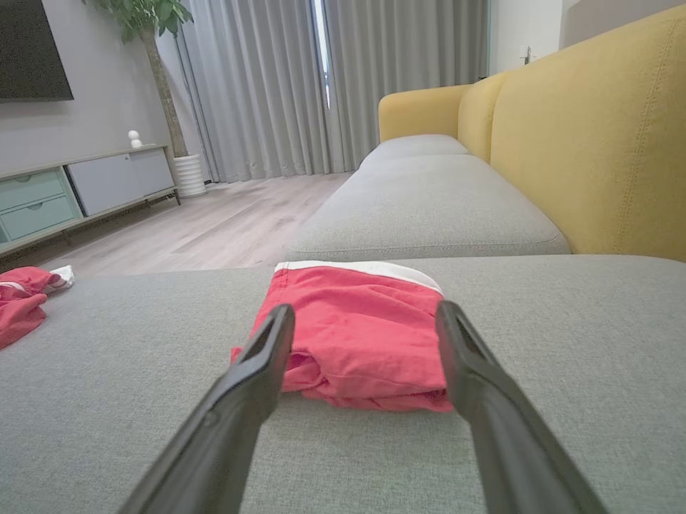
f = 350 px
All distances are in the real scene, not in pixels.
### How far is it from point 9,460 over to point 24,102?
roughly 9.3 feet

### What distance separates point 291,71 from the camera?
roughly 11.8 feet

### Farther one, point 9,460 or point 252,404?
point 9,460

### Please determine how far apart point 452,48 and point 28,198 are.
roughly 11.1 feet

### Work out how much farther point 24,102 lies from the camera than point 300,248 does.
roughly 5.0 feet

